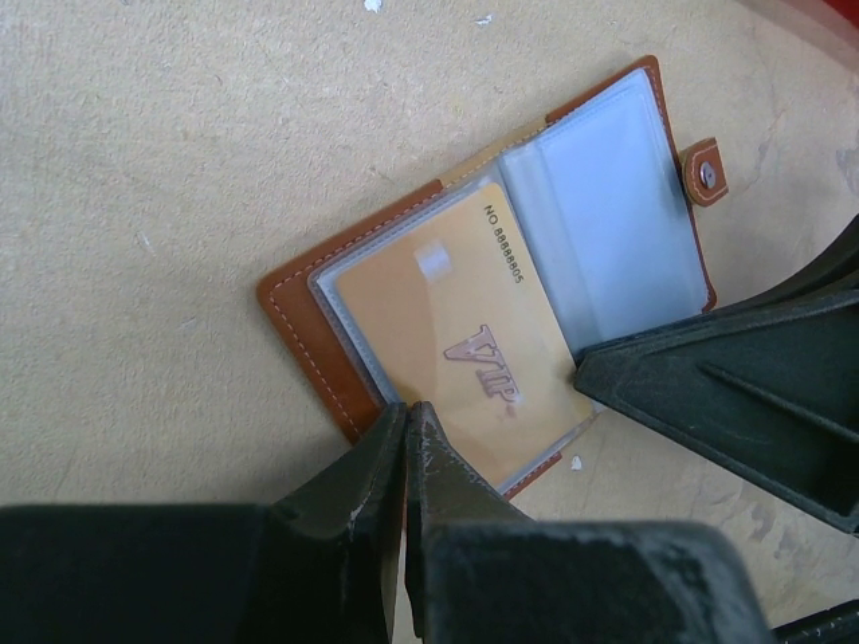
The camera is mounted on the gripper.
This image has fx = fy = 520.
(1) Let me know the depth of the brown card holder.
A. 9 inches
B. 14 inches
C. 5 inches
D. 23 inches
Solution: C. 5 inches
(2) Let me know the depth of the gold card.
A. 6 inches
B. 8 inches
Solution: A. 6 inches
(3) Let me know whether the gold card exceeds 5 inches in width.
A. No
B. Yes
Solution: A. No
